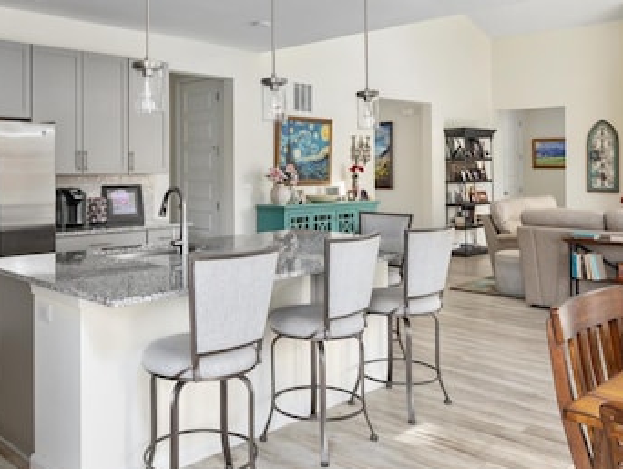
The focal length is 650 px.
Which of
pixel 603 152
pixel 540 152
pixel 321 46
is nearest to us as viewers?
pixel 321 46

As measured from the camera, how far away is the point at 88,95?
508 centimetres

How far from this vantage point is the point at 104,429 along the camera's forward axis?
8.69 feet

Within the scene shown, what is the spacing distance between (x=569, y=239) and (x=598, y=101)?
4.92 meters

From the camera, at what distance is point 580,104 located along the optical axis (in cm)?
1006

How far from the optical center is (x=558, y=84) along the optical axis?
10.3 m

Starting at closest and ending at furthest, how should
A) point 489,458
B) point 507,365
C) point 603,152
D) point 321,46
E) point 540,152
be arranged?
point 489,458, point 507,365, point 321,46, point 603,152, point 540,152

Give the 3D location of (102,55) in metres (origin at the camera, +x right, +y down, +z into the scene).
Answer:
(-1.73, -1.48, 5.16)

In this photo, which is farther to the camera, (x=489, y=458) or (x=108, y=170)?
(x=108, y=170)

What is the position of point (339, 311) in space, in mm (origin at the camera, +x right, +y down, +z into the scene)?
(122, 343, 3049)

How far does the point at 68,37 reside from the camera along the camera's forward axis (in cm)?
517

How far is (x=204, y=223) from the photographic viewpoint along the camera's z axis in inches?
275

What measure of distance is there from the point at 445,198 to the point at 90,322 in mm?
8303

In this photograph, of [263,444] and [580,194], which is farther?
[580,194]

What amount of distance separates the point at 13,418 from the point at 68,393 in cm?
62

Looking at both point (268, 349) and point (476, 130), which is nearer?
point (268, 349)

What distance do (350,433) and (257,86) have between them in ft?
14.5

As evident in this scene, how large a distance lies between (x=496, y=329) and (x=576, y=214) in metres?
1.41

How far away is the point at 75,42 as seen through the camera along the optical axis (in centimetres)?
523

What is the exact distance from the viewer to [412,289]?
137 inches

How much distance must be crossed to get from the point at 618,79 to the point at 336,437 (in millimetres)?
8344

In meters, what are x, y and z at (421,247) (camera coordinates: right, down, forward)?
(0.56, 0.06, 3.46)

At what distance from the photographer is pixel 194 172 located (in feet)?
23.3
